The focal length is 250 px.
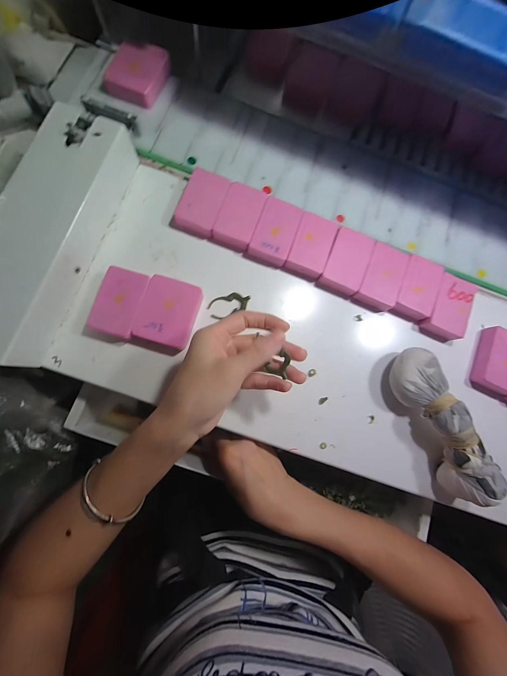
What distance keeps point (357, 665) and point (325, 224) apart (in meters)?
0.37

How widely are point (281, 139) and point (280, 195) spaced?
0.261 feet

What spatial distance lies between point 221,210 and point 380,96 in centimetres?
26.9

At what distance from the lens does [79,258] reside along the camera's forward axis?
0.25 m

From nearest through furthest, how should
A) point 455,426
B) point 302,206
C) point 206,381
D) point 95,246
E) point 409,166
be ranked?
point 206,381 → point 455,426 → point 95,246 → point 302,206 → point 409,166

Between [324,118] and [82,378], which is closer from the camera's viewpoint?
[82,378]

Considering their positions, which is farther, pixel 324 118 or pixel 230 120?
pixel 324 118

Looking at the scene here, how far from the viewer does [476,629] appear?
8.34 inches

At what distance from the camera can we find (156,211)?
11.19 inches

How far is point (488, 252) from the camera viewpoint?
1.024 feet

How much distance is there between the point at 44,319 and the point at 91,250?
0.09 meters

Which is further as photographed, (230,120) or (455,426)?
(230,120)

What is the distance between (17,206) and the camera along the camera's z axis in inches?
8.99

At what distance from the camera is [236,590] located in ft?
0.83

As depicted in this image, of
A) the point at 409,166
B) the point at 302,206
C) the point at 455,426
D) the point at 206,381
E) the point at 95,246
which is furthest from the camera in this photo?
the point at 409,166

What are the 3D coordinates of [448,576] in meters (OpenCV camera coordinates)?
(0.192, 0.235, 0.241)

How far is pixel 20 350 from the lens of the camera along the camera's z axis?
218 millimetres

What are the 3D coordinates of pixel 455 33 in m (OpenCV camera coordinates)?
(0.151, -0.227, 0.183)

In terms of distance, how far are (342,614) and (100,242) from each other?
0.49 meters

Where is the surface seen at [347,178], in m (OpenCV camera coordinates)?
(0.119, -0.202, 0.312)

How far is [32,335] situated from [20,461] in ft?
0.50

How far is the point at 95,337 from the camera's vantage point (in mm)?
255

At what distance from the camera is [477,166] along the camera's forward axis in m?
0.34
